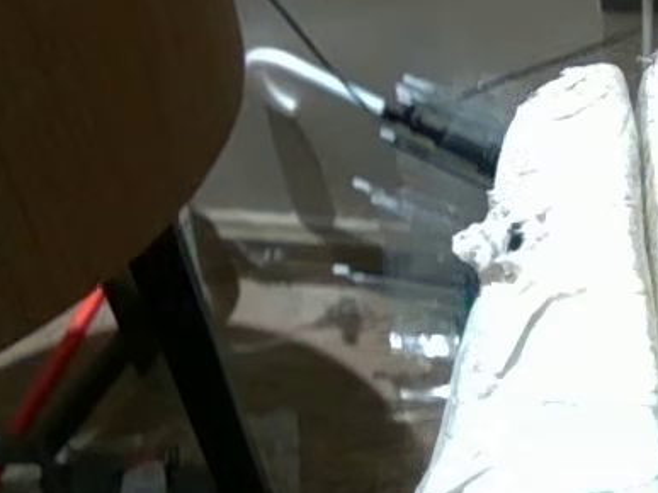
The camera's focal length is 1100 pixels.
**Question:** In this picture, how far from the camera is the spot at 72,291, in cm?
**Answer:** 47 centimeters

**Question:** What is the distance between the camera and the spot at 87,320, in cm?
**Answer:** 100 centimeters

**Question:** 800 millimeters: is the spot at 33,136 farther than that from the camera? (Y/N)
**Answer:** N

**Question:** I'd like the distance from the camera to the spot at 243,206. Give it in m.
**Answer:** 1.02 meters

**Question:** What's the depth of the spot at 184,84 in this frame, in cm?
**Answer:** 49 centimeters

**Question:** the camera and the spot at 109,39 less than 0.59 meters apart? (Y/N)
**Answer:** Y

